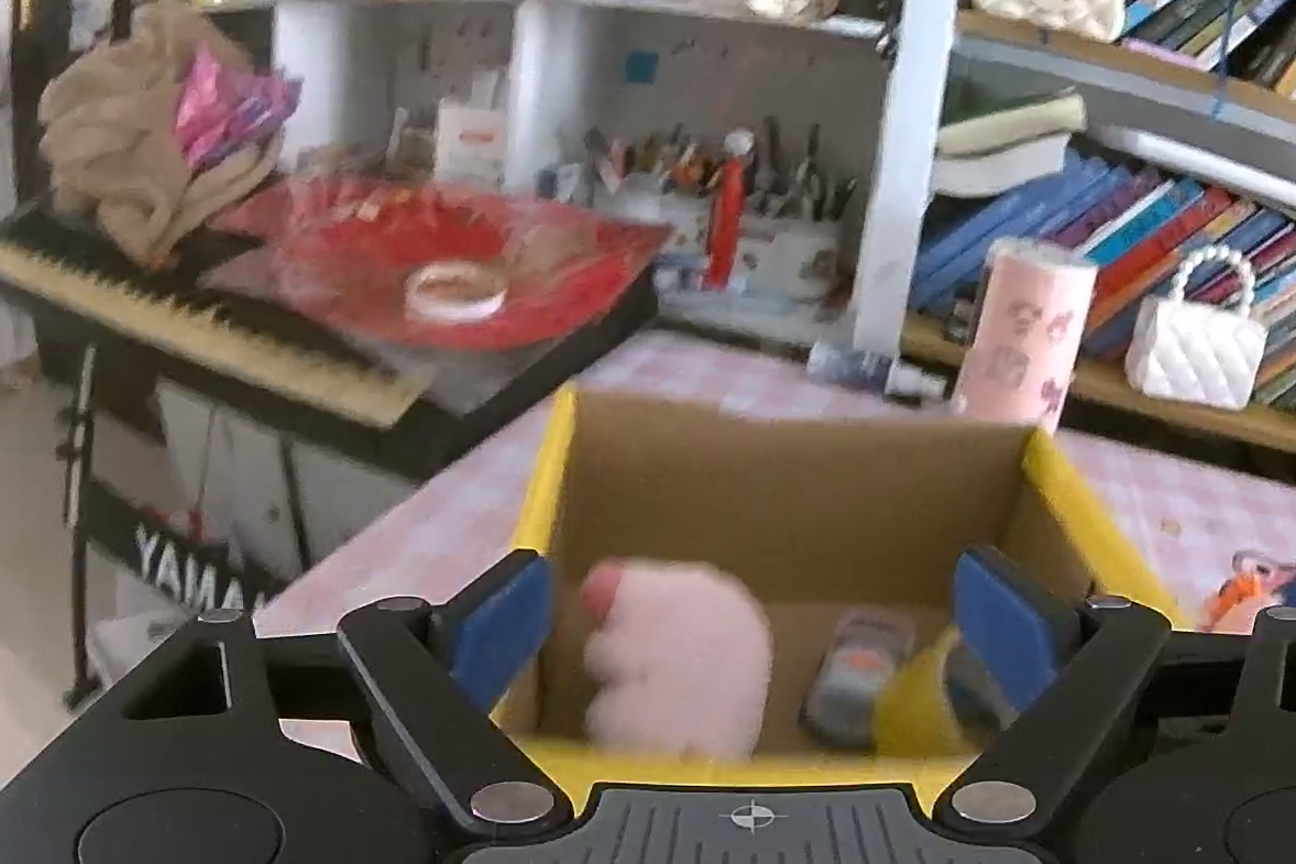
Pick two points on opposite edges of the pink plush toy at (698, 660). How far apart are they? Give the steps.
Physical size ≈ 7.2 cm
Edges: (583, 652), (772, 666)
Size in the image = √((772 − 583)² + (666 − 652)²) = 190 px
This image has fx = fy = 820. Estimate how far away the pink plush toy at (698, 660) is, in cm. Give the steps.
Distance = focal length × physical size ÷ size in the image = 820 × 7.2 ÷ 190 = 31.1 cm
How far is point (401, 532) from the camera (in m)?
0.428
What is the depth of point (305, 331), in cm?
57.6
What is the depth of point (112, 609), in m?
0.963
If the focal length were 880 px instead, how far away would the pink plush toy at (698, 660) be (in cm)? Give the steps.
Distance = focal length × physical size ÷ size in the image = 880 × 7.2 ÷ 190 = 33.3 cm
